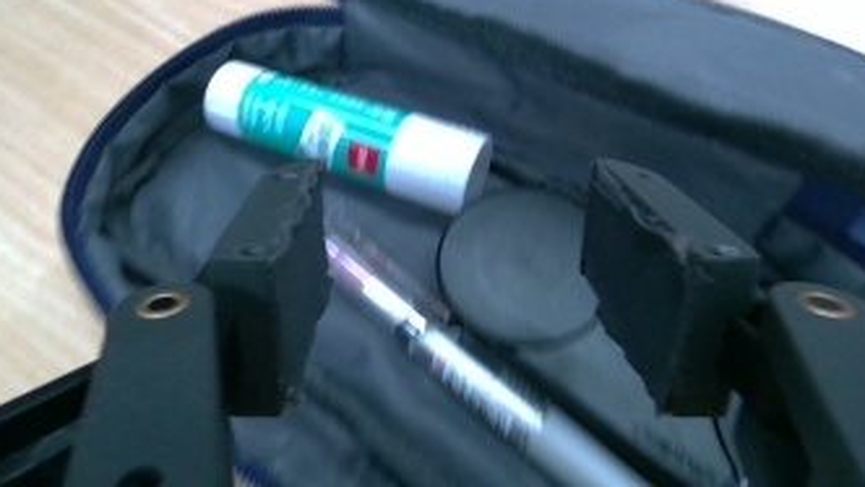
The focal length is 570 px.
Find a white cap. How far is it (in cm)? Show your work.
Pixel: (441, 154)
Edge pixels: (389, 147), (483, 179)
Size in pixels = sqrt((483 - 389)^2 + (179 - 147)^2) = 99 px
Actual size ≈ 3.0 cm
Distance from the camera = focal length * actual size / size in pixels = 570 * 3.0 / 99 = 17.3 cm
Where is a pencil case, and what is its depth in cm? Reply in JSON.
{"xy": [483, 29], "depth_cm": 17.0}
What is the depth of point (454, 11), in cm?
17.4
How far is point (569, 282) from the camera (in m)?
0.151
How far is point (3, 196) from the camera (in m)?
0.220
